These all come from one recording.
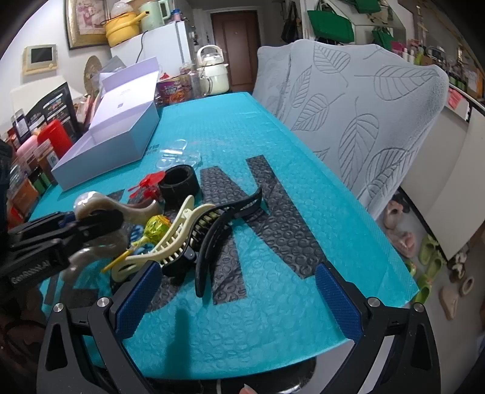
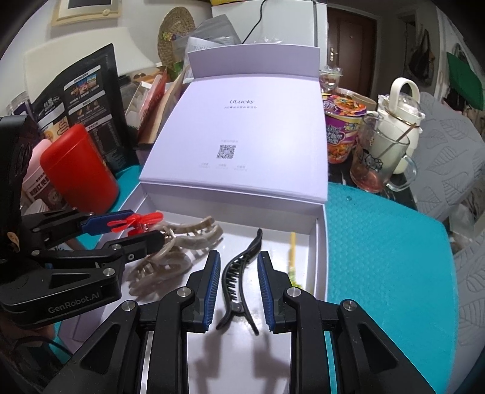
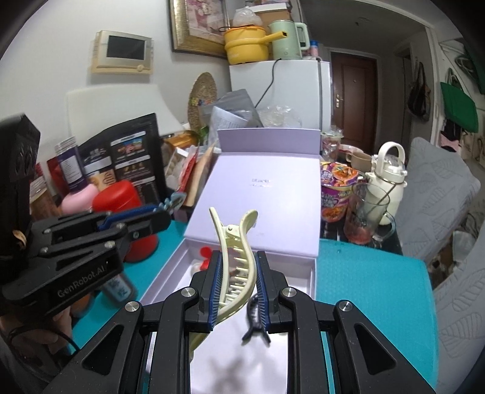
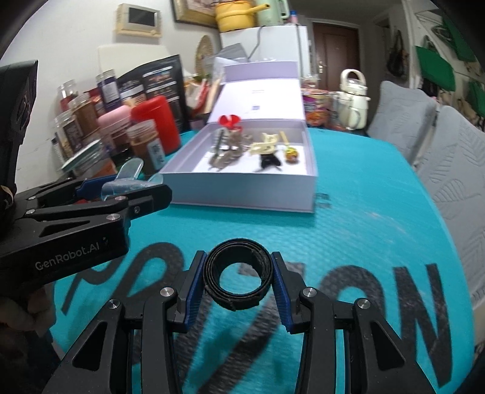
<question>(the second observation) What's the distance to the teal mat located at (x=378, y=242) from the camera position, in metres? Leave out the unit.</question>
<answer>0.183</answer>
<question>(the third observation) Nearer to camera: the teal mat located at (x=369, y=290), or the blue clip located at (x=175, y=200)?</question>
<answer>blue clip</answer>
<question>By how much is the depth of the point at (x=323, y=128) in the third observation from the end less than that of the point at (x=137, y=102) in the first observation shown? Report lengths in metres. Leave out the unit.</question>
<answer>0.206</answer>
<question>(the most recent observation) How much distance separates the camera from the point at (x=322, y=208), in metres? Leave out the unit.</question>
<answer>0.241</answer>
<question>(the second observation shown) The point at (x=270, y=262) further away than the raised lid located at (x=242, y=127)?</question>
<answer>No</answer>
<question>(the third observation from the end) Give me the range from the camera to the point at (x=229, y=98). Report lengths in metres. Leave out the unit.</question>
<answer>0.237</answer>
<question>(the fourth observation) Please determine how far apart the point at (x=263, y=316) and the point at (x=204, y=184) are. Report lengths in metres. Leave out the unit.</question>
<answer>0.179</answer>
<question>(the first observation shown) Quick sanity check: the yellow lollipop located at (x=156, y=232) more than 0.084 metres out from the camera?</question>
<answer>Yes</answer>
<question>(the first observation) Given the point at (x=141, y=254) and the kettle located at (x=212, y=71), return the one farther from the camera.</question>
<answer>kettle located at (x=212, y=71)</answer>
